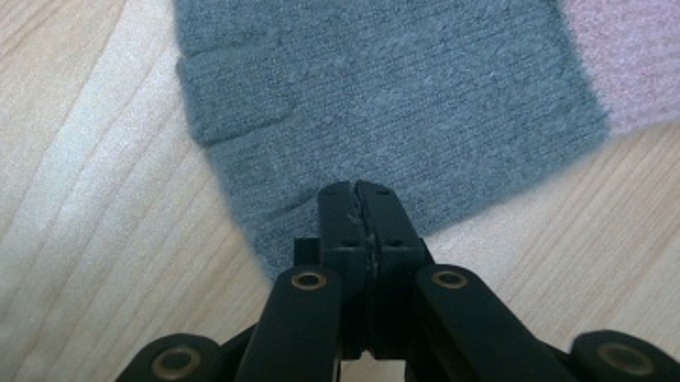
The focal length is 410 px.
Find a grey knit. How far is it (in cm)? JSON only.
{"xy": [398, 85], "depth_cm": 11.5}
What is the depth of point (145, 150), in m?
0.11
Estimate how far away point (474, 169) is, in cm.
11.5
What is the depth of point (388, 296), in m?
0.08
